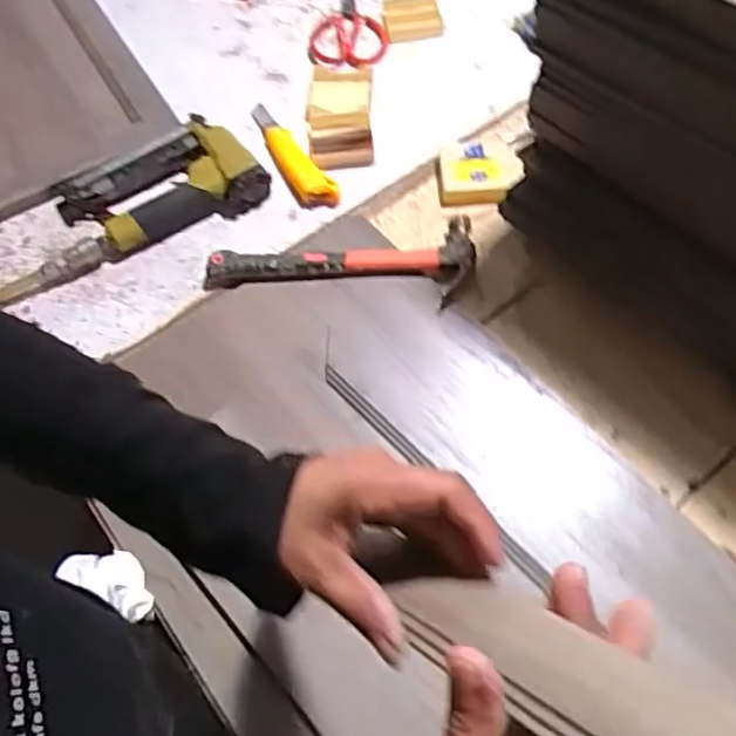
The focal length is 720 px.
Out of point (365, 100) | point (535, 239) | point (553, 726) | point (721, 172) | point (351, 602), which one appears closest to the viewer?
point (553, 726)

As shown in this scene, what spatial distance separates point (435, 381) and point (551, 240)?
7.26 inches

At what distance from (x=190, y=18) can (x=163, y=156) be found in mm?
274

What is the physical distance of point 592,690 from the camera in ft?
0.846

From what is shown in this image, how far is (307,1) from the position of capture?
926mm

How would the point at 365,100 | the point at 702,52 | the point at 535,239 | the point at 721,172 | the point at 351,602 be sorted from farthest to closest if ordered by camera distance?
the point at 365,100
the point at 535,239
the point at 721,172
the point at 702,52
the point at 351,602

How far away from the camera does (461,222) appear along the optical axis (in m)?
0.723

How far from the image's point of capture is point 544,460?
622mm

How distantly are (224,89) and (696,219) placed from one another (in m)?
0.539

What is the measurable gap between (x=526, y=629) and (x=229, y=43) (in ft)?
2.723

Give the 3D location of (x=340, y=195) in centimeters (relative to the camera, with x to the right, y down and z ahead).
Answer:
(-3.0, -18.5, 77.7)

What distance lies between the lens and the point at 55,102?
85.5 cm

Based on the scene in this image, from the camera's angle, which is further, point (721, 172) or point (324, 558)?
point (721, 172)

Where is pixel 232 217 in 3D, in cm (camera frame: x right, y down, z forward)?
(-14.2, -15.8, 76.0)

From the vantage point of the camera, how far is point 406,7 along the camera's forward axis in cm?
89.1

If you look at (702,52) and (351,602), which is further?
(702,52)

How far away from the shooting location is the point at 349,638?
0.550 meters

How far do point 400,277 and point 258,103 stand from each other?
29.1 centimetres

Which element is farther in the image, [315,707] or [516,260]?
[516,260]

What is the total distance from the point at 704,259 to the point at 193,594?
0.499m

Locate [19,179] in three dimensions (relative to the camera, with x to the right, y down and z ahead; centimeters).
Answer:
(-38.6, -20.8, 80.1)

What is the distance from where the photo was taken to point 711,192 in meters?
0.572

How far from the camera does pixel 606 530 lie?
597mm
